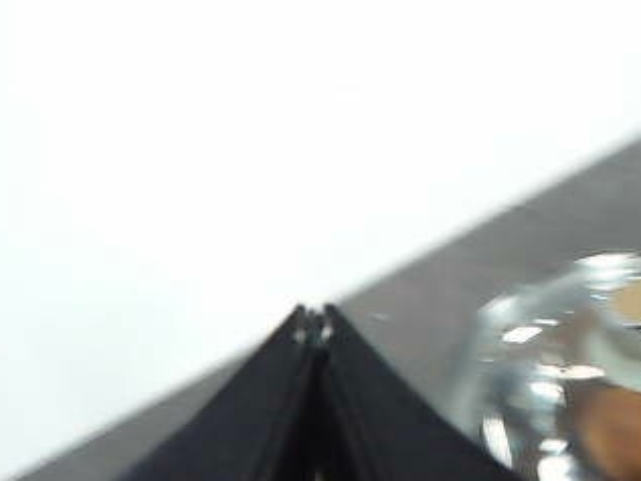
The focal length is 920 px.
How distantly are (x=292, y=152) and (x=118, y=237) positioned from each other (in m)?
0.173

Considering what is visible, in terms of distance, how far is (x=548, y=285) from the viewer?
1.829 feet

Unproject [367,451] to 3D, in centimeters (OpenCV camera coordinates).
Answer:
(0.4, 2.0, 9.1)

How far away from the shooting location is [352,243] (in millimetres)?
922

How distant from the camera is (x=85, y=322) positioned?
0.808 metres

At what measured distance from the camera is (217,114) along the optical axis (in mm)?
784

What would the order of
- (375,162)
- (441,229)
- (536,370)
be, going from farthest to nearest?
(441,229)
(375,162)
(536,370)

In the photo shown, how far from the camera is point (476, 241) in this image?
0.922m

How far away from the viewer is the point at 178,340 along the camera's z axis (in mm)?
860

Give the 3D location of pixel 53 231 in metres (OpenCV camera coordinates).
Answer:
(-0.220, -0.008, 0.760)

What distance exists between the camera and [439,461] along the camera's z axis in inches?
3.51

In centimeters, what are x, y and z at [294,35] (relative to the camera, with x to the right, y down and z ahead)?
(-2.3, -17.9, 78.6)

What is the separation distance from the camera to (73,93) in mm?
719

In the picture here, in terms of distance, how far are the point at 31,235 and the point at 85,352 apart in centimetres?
12.6

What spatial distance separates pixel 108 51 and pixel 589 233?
1.534 feet

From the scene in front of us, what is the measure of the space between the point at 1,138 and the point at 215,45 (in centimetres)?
18.7

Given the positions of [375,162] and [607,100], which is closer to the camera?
[375,162]

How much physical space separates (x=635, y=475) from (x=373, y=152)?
433 mm

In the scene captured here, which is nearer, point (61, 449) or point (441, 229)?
point (61, 449)

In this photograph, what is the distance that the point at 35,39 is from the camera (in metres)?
0.689

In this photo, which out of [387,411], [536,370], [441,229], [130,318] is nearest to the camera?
[387,411]

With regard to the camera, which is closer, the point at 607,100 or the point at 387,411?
the point at 387,411

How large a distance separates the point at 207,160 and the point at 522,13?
0.343m
